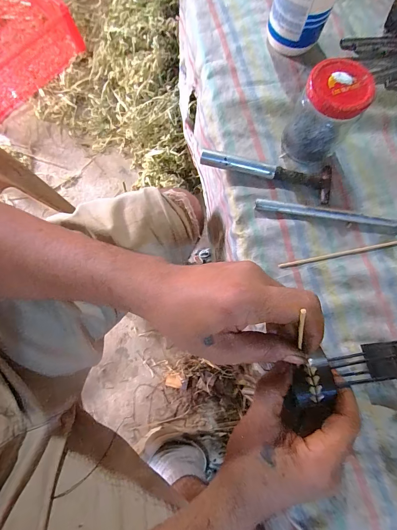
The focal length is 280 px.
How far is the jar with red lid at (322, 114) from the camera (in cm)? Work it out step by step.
Endpoints: (360, 63), (286, 155)
Physical size ≈ 13.1 cm
Size in the image = √((360 − 286)² + (155 − 63)²) = 118 px
Distance from the camera = focal length × physical size ÷ size in the image = 280 × 13.1 ÷ 118 = 31.1 cm
